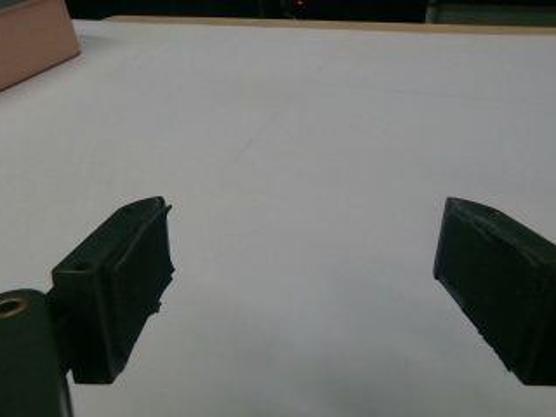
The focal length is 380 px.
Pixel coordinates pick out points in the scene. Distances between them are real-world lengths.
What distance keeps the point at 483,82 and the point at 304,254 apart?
0.237 metres

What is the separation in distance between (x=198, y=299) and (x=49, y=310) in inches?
4.54

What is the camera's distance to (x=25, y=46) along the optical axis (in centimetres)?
41.0

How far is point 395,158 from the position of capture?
245 mm

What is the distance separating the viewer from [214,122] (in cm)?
30.6

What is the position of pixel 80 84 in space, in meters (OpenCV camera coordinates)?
(-0.213, -0.134, 0.402)

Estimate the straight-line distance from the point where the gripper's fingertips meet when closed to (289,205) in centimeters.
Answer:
10.8

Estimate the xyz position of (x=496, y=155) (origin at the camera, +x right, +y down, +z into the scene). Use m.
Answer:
(0.137, -0.033, 0.238)

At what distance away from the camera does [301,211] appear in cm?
21.5

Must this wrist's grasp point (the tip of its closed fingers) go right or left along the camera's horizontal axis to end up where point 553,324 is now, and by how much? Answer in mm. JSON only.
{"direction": "right", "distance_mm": 42}

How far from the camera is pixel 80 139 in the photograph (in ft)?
1.005

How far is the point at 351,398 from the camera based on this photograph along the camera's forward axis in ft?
0.449

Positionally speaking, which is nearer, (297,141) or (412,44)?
(297,141)

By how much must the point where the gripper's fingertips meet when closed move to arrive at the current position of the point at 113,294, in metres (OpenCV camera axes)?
(-0.037, 0.009, -0.045)

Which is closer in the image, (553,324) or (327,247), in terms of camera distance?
(553,324)

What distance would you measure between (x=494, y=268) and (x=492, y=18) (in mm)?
1695

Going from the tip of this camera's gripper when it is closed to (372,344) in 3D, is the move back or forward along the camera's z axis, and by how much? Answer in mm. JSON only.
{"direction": "forward", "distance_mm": 39}

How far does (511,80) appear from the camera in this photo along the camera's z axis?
12.30 inches

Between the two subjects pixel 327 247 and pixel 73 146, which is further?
pixel 73 146

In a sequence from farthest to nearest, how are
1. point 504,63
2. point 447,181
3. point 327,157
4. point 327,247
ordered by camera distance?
point 504,63
point 327,157
point 447,181
point 327,247

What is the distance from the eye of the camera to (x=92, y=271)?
0.209 feet

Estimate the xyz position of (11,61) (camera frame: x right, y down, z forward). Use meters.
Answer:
(-0.290, -0.160, 0.403)

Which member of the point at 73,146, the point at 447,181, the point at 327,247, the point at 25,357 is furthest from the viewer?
the point at 73,146

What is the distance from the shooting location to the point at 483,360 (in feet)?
0.468

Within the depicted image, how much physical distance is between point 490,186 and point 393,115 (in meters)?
0.098

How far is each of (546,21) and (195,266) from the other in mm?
1655

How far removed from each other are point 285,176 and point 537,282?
18.3 cm
